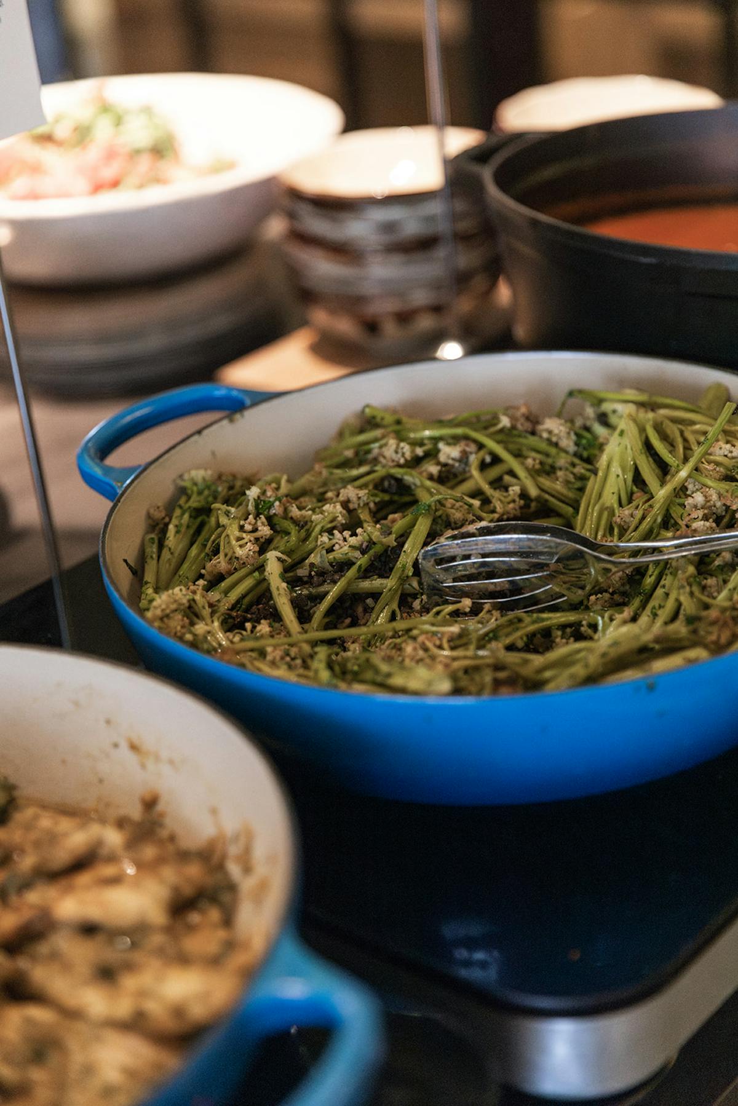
What depth does the camera see the wooden serving board at? Roughly is fine. Tell me briefly.
Roughly 113 cm.

Please identify which of the white ceramic bowl located at <596, 101> and the blue pot handle located at <149, 419> is nearest the camera. Tell me briefly.
The blue pot handle is closer to the camera.

From the camera's point of view, is point <16, 518> more than 200 cm away? True or false?
false

In this photo, does point <186, 232> lie less than 200 cm from the point the shot was taken from? True or false?
true

Depth of point <353, 763> from the viewer? Roughly is fine. Tell me briefly.
It's 68 cm away.

Please tell me the depth of point <728, 636> as seen from the camera. Roughly is fine. Tell me briefly.
Around 68 cm.

